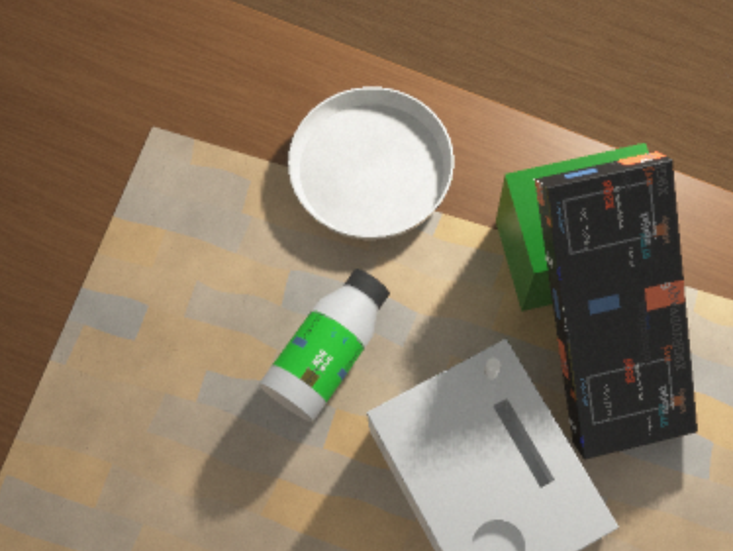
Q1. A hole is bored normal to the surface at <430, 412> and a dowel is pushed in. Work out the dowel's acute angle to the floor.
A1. 90 degrees

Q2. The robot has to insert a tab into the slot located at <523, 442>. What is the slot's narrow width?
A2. 0.011 metres

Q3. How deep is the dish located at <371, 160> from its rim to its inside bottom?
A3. 0.014 metres

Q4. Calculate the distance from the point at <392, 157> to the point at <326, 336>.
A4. 0.161 metres

